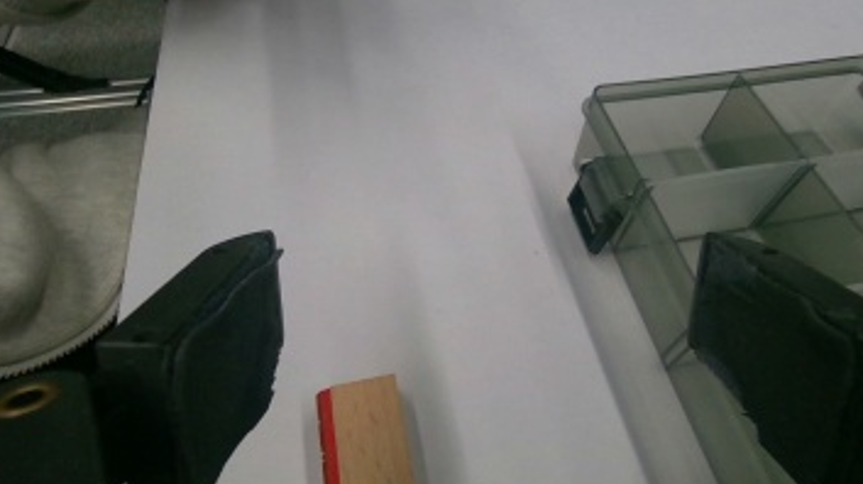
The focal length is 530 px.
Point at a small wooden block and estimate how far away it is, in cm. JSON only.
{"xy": [367, 470], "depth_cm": 14.9}
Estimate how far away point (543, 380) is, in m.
0.181
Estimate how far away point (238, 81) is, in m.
0.260
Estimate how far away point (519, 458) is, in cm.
16.6
